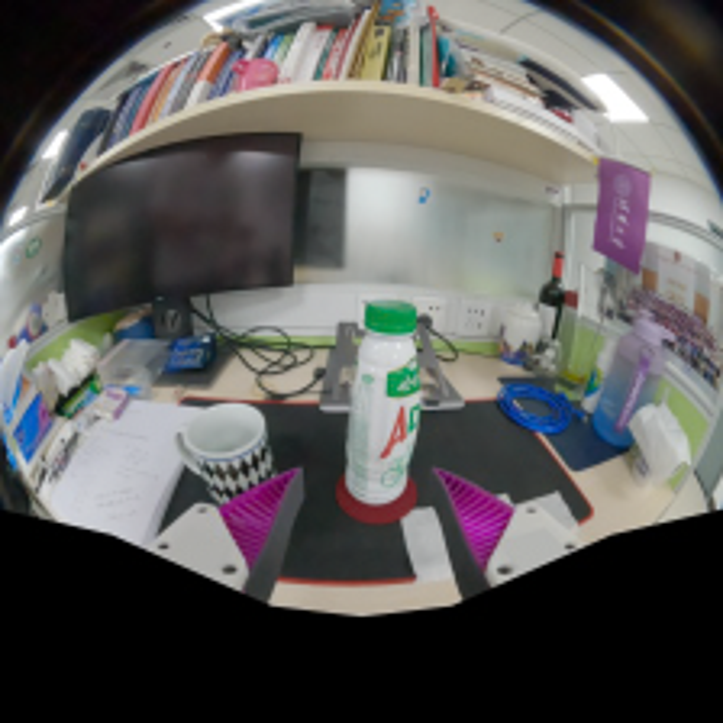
- Using the bottle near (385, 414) as the anchor, say whether the white mug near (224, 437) is right or left of it in the image.
- left
- I need the round red coaster near (401, 505) at the white mug. Do I move it left or right in the picture?
- left
- With the bottle as the goal, is the required motion of the dark monitor to the left or to the right in the image?
- right
- Based on the photo, is the bottle narrow enough to grip with fingers that open to 2 centimetres?
- no
